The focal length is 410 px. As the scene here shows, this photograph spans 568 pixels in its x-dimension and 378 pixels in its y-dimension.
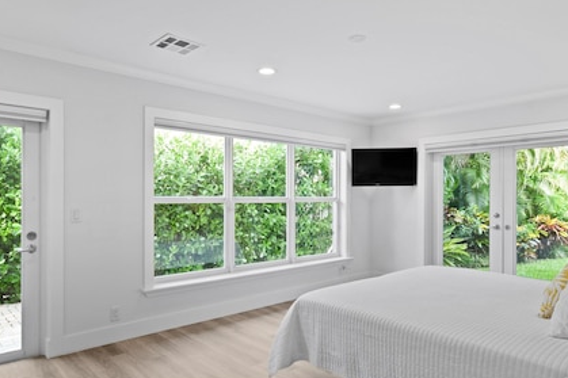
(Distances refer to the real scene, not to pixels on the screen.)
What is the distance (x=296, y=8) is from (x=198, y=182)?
2.25 meters

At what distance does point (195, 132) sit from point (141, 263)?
4.62ft

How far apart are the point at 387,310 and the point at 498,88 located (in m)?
3.04

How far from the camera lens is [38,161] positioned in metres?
3.27

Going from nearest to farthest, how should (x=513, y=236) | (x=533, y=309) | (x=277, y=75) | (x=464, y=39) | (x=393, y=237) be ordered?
(x=533, y=309), (x=464, y=39), (x=277, y=75), (x=513, y=236), (x=393, y=237)

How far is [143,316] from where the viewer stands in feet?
12.1

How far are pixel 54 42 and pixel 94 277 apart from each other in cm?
187

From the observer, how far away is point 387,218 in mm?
5885

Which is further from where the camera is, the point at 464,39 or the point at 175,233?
the point at 175,233

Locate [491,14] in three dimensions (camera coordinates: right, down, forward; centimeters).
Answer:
(129, -109, 261)

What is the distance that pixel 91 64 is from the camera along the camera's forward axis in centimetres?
340

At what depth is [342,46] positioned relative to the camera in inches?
124

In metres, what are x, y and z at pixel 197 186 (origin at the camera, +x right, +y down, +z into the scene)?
(-0.91, -0.03, 4.28)

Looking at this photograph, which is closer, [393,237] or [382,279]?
[382,279]

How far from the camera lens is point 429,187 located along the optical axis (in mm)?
5517

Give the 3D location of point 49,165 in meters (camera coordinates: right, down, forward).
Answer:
(-1.84, -0.18, 3.19)

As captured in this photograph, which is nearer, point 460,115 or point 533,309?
point 533,309

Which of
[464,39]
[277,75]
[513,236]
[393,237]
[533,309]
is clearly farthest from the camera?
[393,237]

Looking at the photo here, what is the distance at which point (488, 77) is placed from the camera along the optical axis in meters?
3.95

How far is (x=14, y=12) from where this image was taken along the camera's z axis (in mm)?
2569

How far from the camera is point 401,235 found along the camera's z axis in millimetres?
5702

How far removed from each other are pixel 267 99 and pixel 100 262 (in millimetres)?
2455

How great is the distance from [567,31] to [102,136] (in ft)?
11.8
